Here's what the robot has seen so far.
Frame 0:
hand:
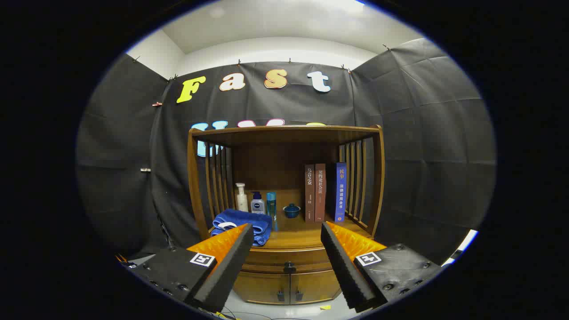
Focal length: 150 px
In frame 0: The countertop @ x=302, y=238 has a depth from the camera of 430 mm.
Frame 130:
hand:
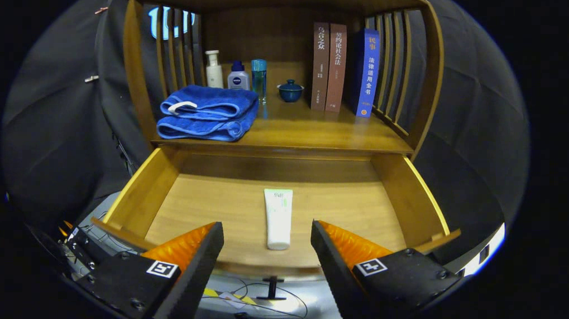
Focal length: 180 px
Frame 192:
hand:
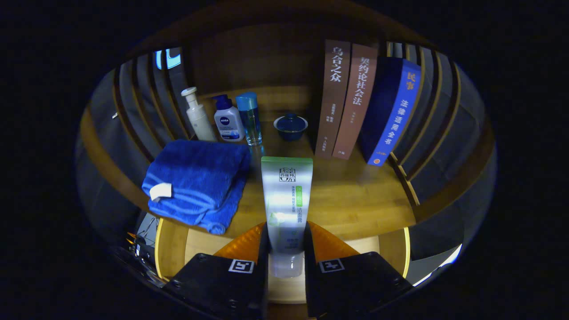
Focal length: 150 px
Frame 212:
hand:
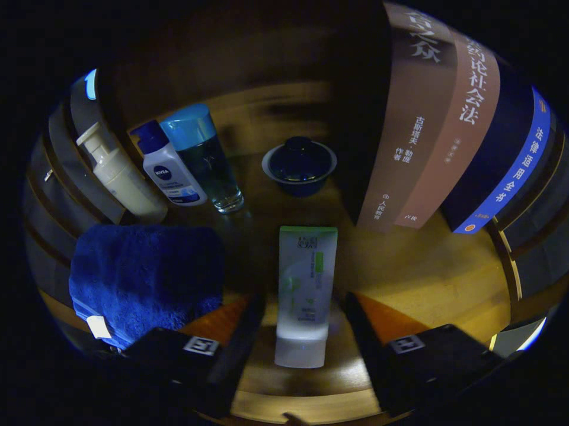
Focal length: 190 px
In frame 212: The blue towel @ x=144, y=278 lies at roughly 108 mm from the camera.
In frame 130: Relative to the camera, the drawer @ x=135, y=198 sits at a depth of 227 mm.
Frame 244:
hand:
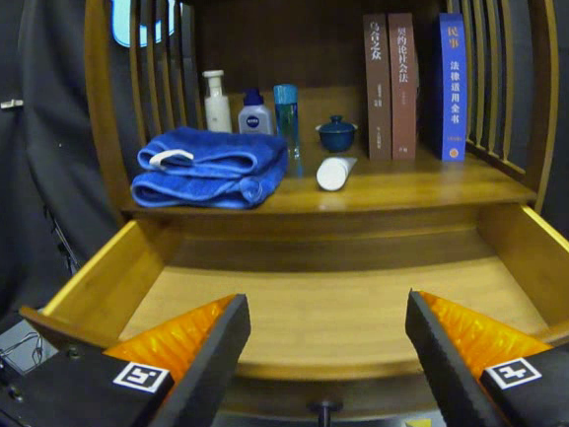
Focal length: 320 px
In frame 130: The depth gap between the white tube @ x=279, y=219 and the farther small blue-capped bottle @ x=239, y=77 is 144 mm.
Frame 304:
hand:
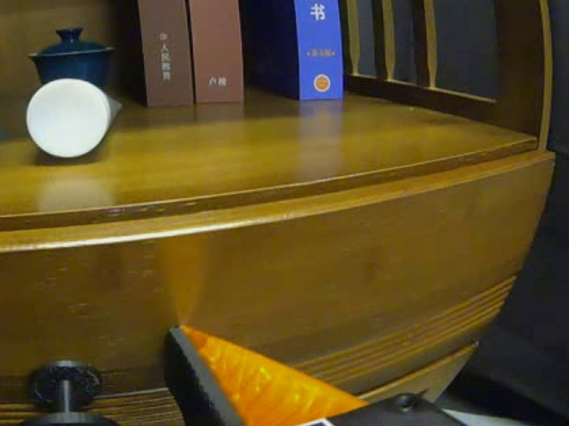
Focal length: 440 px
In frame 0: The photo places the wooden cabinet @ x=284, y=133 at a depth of 436 mm.
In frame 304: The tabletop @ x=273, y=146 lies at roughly 203 mm from the camera.
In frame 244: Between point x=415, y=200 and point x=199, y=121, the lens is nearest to point x=415, y=200.
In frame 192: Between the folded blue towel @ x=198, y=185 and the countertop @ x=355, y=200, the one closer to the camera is the folded blue towel.
